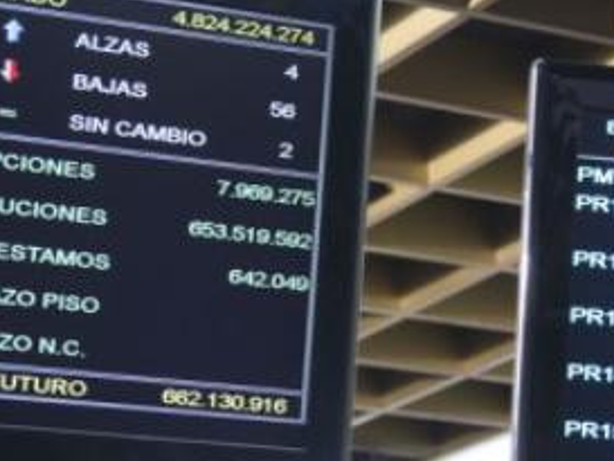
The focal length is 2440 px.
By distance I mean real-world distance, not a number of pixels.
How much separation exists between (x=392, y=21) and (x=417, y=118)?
0.65 m

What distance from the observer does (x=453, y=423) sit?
23.1 feet

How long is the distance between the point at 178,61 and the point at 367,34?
23cm

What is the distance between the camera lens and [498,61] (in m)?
4.75

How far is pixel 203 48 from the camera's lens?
2.66 metres

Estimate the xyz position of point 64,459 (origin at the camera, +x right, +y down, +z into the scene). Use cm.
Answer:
(-25, 24, 251)

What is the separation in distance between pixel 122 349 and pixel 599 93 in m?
0.65

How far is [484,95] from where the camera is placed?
4710 mm

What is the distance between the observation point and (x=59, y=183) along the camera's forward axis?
8.48ft

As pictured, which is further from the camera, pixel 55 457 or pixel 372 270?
pixel 372 270

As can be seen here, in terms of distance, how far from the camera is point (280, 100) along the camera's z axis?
2682 mm

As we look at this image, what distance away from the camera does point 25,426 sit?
2508 millimetres

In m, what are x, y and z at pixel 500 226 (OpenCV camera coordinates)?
(0.44, -0.01, 5.54)

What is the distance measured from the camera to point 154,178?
2624mm

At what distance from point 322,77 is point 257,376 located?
0.34 m

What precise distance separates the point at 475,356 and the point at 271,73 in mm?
3709

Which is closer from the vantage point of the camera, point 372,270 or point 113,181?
point 113,181

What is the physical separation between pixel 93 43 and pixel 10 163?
16cm

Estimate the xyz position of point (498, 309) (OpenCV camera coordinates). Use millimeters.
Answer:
(468, 193, 5963)

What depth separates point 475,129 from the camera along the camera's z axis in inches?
197
